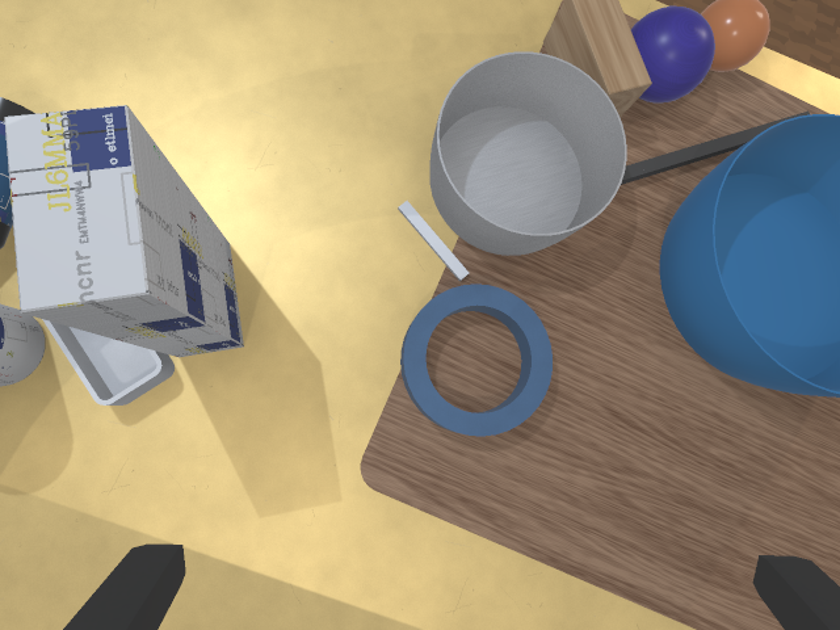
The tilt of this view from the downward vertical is 12 deg.
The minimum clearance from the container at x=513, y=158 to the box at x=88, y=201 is 0.151 meters.
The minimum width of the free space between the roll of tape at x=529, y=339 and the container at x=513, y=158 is 0.029 meters.
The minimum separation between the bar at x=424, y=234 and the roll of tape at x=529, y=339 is 0.008 meters.
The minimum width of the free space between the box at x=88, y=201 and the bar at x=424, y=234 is 0.127 meters.
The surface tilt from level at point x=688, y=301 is 83 deg.
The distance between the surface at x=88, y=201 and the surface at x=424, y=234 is 0.250 meters.
